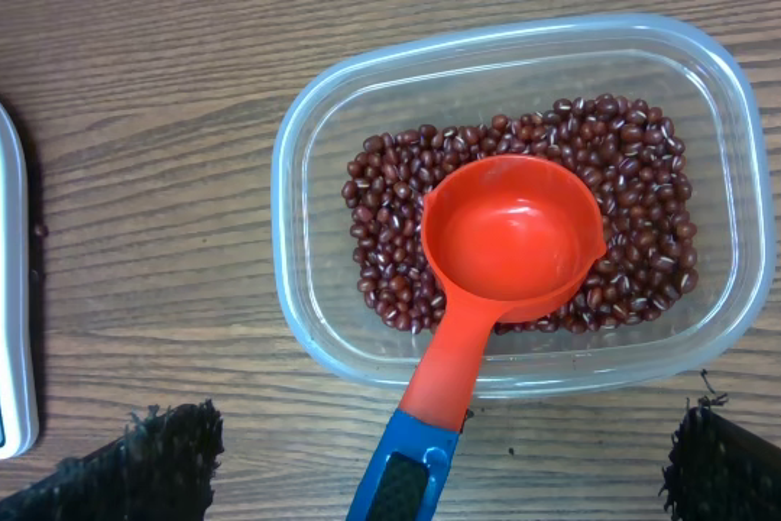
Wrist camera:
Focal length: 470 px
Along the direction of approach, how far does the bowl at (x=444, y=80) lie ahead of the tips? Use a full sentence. Only counting the approach direction, the bowl at (x=444, y=80) is forward of the fingertip plane by 0.106 m.
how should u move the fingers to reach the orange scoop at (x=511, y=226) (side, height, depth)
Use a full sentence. To bring the fingertips to the orange scoop at (x=511, y=226), the gripper must move 0.023 m to the right, 0.006 m up and 0.103 m forward.
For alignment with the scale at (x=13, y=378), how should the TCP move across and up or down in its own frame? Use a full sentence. The in-plane displacement from the gripper axis to the scale at (x=13, y=378) amounts to 0.227 m to the left and 0.085 m down.
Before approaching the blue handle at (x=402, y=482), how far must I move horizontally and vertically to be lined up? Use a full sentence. You point straight at the blue handle at (x=402, y=482) after moving 0.014 m to the left and 0.040 m down.
